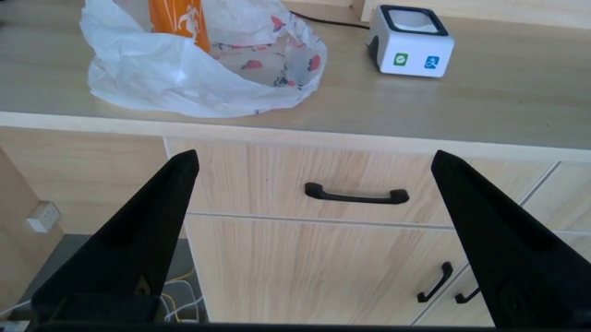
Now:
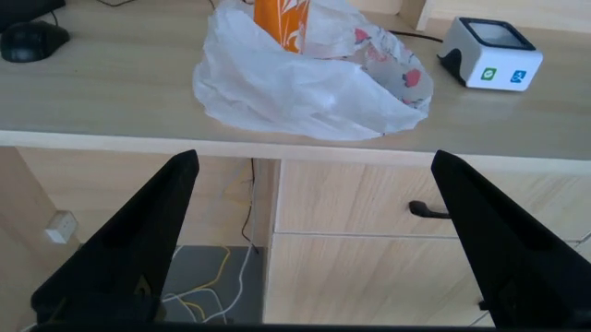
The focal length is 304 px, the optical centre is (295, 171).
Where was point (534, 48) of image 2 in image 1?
[446, 34]
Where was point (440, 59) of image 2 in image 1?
[367, 47]
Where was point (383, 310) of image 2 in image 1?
[321, 300]
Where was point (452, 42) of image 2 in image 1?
[374, 30]
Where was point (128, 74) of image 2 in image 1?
[43, 59]
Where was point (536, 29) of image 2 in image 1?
[493, 21]
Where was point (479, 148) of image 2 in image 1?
[361, 128]
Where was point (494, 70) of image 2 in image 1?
[406, 55]
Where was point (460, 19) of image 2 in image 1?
[381, 7]
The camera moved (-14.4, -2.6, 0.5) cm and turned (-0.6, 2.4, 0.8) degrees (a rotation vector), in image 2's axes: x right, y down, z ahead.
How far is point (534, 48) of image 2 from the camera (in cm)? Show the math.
In image 1: (446, 34)
Lens distortion: small
Without the rotation = (446, 34) rotated by (0.6, -2.4, -0.8) degrees = (429, 31)
Parallax in x = 429 - 534 = -105 px
Pixels from centre = 429 - 295 = 134 px
Depth = (focal length * move right - pixels from centre * move ahead) / parallax = (304 * (-14.4) - 134 * 0.5) / (-105) = (-4377.6 - 67) / (-105) = -4444.6 / (-105) = 42.3 cm
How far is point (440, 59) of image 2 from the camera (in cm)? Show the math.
In image 1: (367, 47)
Lens distortion: small
Without the rotation = (367, 47) rotated by (0.6, -2.4, -0.8) degrees = (352, 43)
Parallax in x = 352 - 440 = -88 px
Pixels from centre = 352 - 295 = 57 px
Depth = (focal length * move right - pixels from centre * move ahead) / parallax = (304 * (-14.4) - 57 * 0.5) / (-88) = (-4377.6 - 28.5) / (-88) = -4406.1 / (-88) = 50.1 cm
